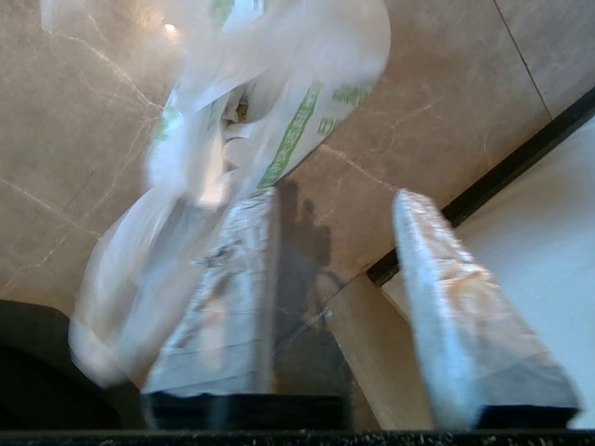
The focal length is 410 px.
Question: depth check: the spot at (568, 188) vs the spot at (423, 156), which is farther
Answer: the spot at (423, 156)

Question: Less than 30 centimetres between the lens and the spot at (537, 255)? Yes or no?
Answer: no

Question: How far into the scene is the spot at (38, 190), counting from the camera? A rough figure will do. Don't use digits.
Answer: forty-eight centimetres

Question: Is the spot at (402, 59) more distant from the camera than 26 centimetres? Yes or no?
Answer: yes

Question: The spot at (45, 314) is how far from the camera? A rough figure will do. Don't use digits.
Answer: fifty-two centimetres

Question: What is the distance between the camera and the spot at (377, 292)? A rough figure will do. Don't use digits.
Answer: fifty-four centimetres

